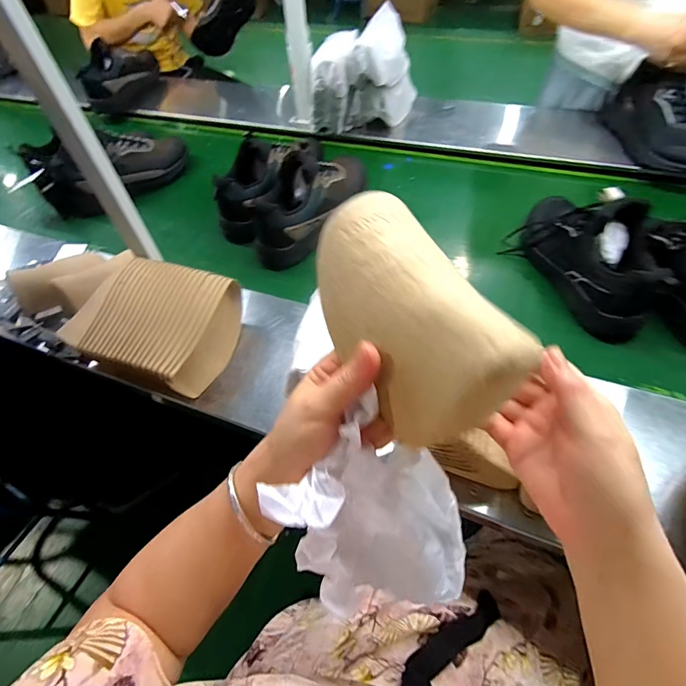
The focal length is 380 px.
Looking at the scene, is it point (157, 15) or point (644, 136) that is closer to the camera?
point (644, 136)

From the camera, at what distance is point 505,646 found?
20.21 inches

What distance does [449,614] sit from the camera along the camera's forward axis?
1.634 feet

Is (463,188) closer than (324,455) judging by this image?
No

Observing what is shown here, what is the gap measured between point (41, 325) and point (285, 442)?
0.64 m

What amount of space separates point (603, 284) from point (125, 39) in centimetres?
159.9

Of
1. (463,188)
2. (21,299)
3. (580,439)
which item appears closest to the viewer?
(580,439)

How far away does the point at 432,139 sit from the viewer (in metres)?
1.05

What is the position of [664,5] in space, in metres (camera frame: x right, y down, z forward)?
(0.640, -0.676, 0.767)

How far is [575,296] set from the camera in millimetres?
649

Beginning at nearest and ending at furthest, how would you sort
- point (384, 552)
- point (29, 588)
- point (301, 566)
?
point (301, 566)
point (384, 552)
point (29, 588)

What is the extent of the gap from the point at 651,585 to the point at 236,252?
0.75m

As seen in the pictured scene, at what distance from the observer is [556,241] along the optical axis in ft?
2.21

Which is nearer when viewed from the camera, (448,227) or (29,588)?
(448,227)

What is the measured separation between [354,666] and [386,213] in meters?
0.47

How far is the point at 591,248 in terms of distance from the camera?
60.5cm

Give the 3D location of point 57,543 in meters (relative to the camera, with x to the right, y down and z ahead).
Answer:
(-0.858, 0.597, 1.122)

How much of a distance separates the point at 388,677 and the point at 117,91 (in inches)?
57.96

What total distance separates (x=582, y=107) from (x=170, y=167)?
40.41 inches

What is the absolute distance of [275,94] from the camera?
1536 millimetres

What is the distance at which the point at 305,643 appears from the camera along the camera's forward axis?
455mm

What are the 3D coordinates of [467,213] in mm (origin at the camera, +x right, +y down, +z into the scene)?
(268, -284, 832)

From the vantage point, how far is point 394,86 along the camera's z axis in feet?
2.84
